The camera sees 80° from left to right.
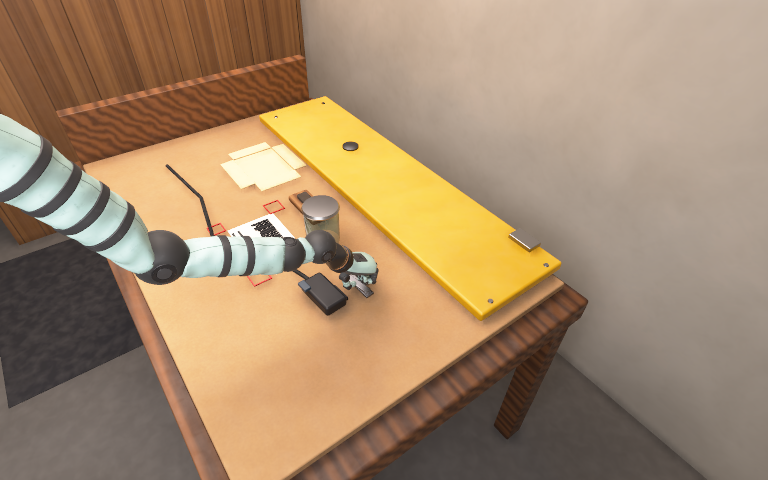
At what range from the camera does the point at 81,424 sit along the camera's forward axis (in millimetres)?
1689

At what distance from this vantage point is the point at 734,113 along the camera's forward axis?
3.641ft

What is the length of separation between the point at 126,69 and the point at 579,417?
254.8 centimetres

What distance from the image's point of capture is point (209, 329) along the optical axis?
111.5 centimetres

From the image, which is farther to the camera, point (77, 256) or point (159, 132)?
point (77, 256)

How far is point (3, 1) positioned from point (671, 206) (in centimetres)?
255.2

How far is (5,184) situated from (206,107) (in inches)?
50.63

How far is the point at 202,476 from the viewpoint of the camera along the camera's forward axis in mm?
884

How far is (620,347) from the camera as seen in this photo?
167.9 centimetres

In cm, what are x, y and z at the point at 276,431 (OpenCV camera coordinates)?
(-21.9, 39.0, 93.3)

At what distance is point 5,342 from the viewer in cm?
193.7

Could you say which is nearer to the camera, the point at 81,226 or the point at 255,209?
the point at 81,226

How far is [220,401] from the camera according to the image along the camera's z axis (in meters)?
0.978

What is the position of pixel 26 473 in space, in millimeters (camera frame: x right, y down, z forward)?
(-1217, 795, 1560)

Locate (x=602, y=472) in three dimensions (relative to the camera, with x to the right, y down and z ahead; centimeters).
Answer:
(76.6, 81.5, 160.7)

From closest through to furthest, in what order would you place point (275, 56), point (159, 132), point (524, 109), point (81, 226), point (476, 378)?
point (81, 226), point (476, 378), point (524, 109), point (159, 132), point (275, 56)

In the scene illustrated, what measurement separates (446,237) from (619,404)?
3.569 feet

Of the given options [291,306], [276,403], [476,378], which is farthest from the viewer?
[291,306]

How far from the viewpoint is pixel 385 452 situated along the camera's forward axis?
0.934 metres

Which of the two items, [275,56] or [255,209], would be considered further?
[275,56]

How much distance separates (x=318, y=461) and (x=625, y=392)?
4.416ft

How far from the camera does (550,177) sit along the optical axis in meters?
1.633

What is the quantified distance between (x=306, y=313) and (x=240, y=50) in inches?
75.30
